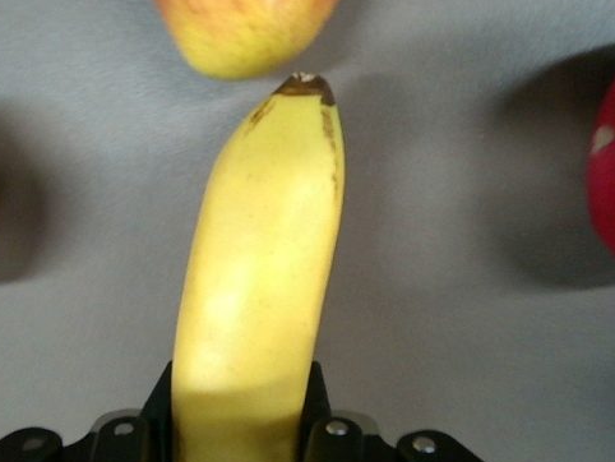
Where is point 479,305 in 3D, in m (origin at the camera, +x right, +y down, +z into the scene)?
(0.060, 0.026, 0.178)

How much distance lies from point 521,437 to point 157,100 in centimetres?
18.1

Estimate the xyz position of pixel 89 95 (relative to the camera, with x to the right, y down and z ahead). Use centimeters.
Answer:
(-7.6, -4.8, 16.7)

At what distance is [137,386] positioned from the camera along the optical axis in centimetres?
19.8

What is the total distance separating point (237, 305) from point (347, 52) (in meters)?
0.091

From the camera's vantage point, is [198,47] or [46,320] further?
[46,320]

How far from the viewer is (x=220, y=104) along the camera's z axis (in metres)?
0.165

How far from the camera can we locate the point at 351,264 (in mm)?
176

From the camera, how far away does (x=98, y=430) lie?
0.117 m

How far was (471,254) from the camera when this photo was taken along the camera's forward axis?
0.173 meters

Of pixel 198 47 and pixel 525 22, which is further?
pixel 525 22

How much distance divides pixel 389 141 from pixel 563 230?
0.213ft

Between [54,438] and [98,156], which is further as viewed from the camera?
[98,156]

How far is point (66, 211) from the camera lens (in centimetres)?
17.9

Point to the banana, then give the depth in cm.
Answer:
(262, 278), 11.1 cm

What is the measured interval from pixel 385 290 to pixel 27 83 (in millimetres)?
147

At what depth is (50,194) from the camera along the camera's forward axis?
17.7cm

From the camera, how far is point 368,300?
18.0 cm
